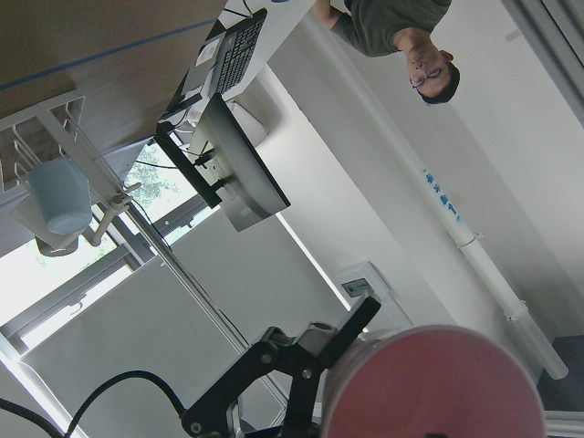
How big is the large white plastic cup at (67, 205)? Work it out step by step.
Physical span ≈ 10.1 cm
Endpoints: (48, 161), (79, 231)
Span in the image = √((79 − 48)² + (231 − 161)²) = 77 px
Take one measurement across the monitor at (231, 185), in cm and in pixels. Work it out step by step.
Physical span ≈ 31.5 cm
Endpoints: (195, 129), (255, 222)
Span in the image = √((255 − 195)² + (222 − 129)²) = 111 px
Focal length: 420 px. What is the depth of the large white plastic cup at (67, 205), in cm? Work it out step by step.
Depth = focal length × physical span ÷ span in the image = 420 × 10.1 ÷ 77 = 55.1 cm
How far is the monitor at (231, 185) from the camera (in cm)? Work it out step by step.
Depth = focal length × physical span ÷ span in the image = 420 × 31.5 ÷ 111 = 119.2 cm
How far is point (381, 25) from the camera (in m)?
1.787
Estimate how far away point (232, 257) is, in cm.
272.8
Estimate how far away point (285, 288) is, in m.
2.834
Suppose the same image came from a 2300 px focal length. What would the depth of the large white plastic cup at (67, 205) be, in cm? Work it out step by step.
Depth = focal length × physical span ÷ span in the image = 2300 × 10.1 ÷ 77 = 301.7 cm
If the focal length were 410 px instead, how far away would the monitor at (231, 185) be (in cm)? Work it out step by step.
Depth = focal length × physical span ÷ span in the image = 410 × 31.5 ÷ 111 = 116.4 cm
